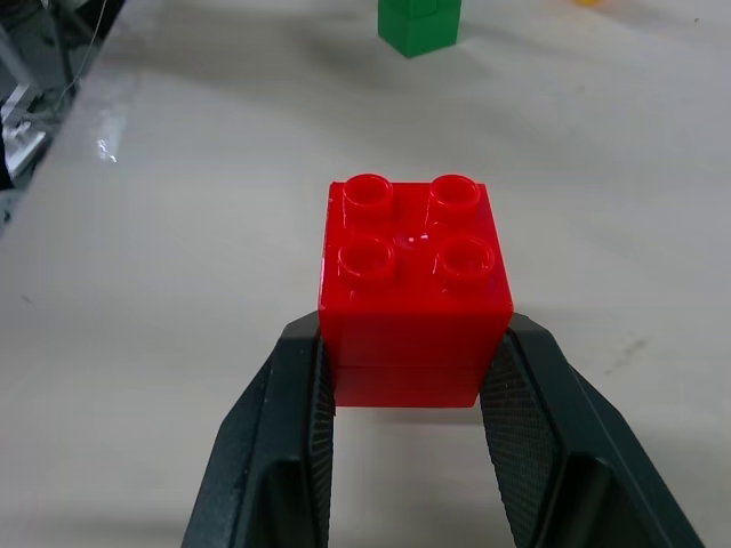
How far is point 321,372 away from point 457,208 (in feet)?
0.125

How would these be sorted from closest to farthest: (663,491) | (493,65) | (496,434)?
(663,491) → (496,434) → (493,65)

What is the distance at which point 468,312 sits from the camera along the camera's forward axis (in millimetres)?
71

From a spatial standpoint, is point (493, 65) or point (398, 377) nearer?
point (398, 377)

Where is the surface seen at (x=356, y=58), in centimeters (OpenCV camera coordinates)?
(-0.2, -11.5, 23.8)

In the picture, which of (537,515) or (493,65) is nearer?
(537,515)

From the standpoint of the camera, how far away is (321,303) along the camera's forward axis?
7.4 centimetres

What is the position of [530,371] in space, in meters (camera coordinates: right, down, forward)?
(0.026, 0.015, 0.069)

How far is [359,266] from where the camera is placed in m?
0.076

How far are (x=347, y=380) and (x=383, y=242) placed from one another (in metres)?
0.030

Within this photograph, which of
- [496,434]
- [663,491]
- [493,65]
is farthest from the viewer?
[493,65]

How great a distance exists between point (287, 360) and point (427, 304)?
0.079 ft

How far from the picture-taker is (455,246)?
7.6 cm

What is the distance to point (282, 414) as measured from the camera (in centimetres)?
6.3

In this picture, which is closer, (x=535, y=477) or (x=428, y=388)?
(x=535, y=477)

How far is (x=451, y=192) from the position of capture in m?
0.087

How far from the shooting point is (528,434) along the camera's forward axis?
6.6 centimetres

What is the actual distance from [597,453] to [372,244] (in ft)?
0.147

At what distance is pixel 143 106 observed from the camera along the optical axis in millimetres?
215

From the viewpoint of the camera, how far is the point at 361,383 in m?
0.089

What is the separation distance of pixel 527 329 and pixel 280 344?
43 mm

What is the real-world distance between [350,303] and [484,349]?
0.085 ft

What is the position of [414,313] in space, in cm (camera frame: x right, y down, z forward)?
(0.9, 0.6, 7.2)
